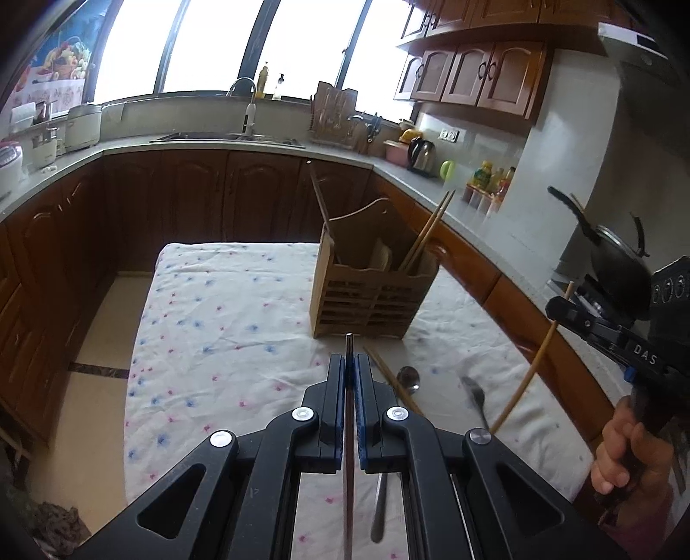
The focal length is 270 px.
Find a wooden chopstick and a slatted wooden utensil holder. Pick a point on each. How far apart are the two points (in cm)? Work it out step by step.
Wooden chopstick: at (377, 358), depth ~ 34.7 cm
Slatted wooden utensil holder: at (355, 298), depth ~ 33.3 cm
Gap in the image plane ~ 8.6 cm
Depth gap = 34.7 - 33.3 = 1.4 cm
Distance = sqrt(gap in the image plane**2 + depth gap**2) = sqrt(8.6**2 + 1.4**2) = 8.7 cm
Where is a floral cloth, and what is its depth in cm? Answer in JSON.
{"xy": [226, 353], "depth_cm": 29.7}
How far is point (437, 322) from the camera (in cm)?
45.8
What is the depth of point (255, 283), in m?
0.415
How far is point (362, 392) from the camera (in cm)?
9.6
